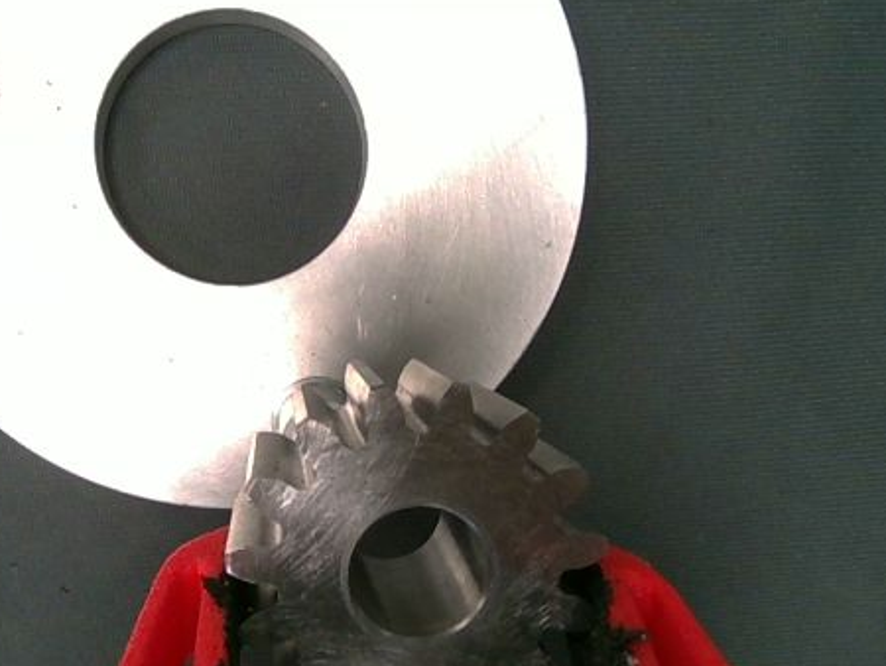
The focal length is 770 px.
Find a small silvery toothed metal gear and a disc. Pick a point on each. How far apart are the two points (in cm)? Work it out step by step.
Small silvery toothed metal gear: at (438, 582), depth ≈ 9.2 cm
Disc: at (130, 371), depth ≈ 14.4 cm
Gap across the image ≈ 5.7 cm
Depth gap = 14.4 - 9.2 = 5.2 cm
Distance = sqrt(gap across the image^2 + depth gap^2) = sqrt(5.7^2 + 5.2^2) = 7.7 cm
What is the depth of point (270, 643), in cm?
8.3
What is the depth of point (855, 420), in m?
0.167
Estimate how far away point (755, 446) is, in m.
0.165
